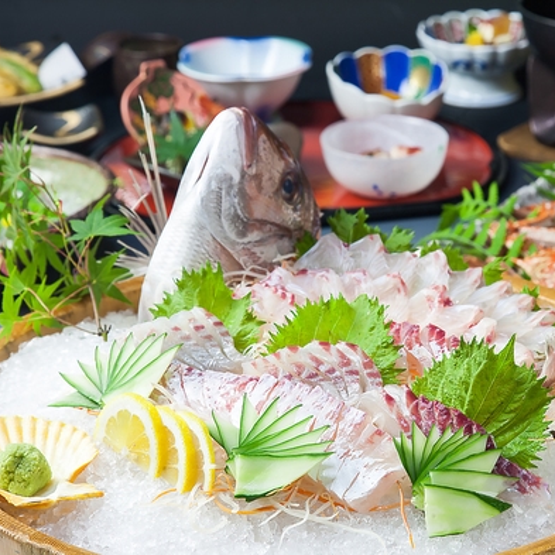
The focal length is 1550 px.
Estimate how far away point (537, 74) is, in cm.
163.9
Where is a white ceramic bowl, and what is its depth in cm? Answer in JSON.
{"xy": [247, 69], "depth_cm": 171.1}
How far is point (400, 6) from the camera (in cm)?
191.0
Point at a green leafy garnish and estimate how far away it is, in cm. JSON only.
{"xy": [41, 243], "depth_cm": 108.7}
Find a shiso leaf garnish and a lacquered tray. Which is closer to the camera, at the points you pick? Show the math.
Shiso leaf garnish: at (492, 396), depth ≈ 92.2 cm
Lacquered tray: at (326, 189), depth ≈ 152.5 cm
Compare the depths: 92.2 < 152.5
Closer: shiso leaf garnish
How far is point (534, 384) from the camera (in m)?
0.919
